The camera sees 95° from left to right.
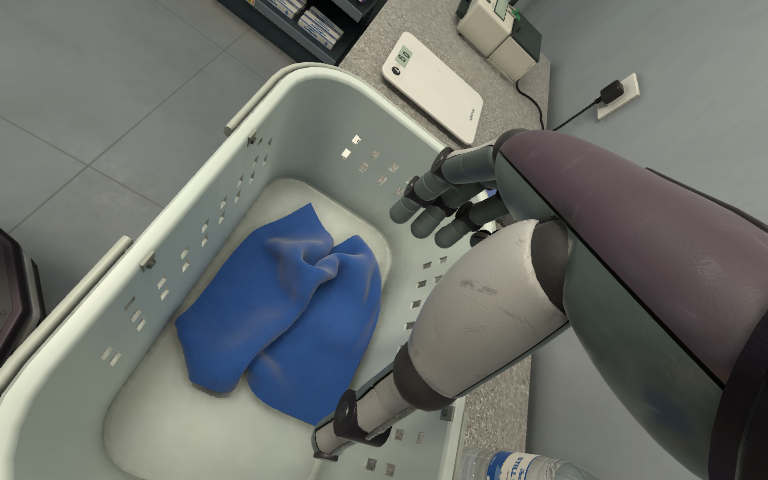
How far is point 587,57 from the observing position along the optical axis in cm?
97.0

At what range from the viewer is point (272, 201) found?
0.42 meters

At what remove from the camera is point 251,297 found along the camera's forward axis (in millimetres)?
367

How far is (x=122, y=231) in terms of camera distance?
1125 millimetres

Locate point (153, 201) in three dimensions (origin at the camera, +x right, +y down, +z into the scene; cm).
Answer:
(-79.0, -13.2, 120.5)

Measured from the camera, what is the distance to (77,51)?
1.25m

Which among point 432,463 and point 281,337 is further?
point 281,337

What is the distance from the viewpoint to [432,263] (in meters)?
0.40

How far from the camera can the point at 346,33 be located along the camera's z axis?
71.88 inches

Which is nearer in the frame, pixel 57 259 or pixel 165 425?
pixel 165 425

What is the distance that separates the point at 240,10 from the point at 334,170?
171.0 cm

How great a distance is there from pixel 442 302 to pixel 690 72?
0.83m

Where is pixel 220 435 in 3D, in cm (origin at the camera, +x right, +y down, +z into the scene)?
(-14.6, 17.4, 31.4)

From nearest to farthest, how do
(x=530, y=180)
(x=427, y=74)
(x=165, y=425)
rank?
(x=530, y=180) → (x=165, y=425) → (x=427, y=74)

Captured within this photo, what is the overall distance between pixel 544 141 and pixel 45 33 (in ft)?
5.88

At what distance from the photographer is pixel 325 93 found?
1.115 feet

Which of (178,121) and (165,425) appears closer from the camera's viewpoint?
(165,425)

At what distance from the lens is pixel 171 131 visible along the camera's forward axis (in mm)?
1327

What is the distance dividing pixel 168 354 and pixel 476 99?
70.7cm

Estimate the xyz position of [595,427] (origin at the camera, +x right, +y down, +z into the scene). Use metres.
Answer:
(0.269, 0.238, 0.447)

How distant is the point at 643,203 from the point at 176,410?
364 millimetres

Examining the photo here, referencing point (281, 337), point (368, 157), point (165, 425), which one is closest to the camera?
point (165, 425)

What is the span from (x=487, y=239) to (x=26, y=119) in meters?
1.57
